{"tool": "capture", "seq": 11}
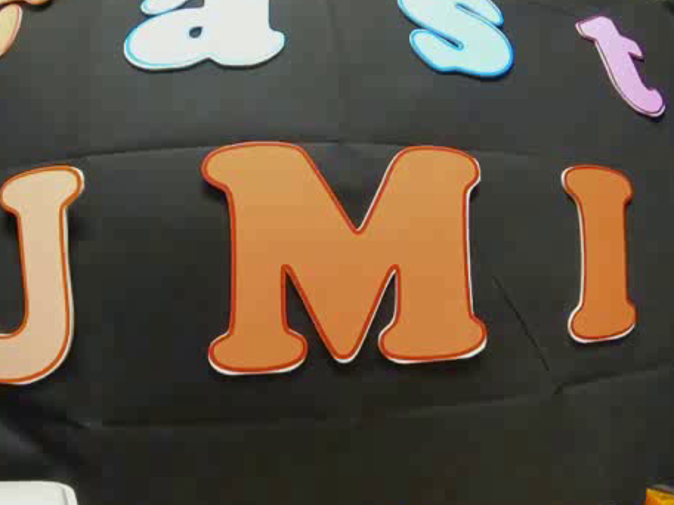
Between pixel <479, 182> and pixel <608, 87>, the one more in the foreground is pixel <479, 182>.
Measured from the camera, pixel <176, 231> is 0.48 m away.
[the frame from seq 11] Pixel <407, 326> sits 0.50 m from the camera.
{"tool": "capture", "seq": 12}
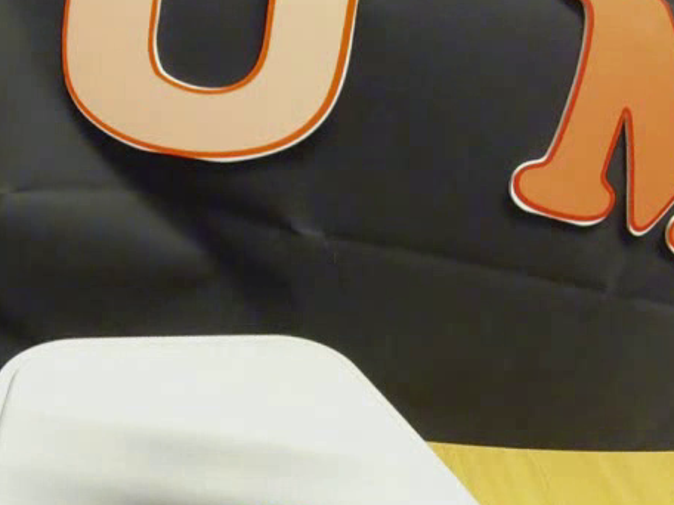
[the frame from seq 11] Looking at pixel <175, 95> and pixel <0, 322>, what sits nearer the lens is pixel <0, 322>.
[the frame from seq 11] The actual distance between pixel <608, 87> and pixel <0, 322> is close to 0.94 m.
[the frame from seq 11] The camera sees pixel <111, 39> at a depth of 0.52 m.
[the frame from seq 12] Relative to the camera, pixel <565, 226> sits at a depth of 0.45 m.
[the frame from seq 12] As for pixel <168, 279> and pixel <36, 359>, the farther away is pixel <168, 279>.
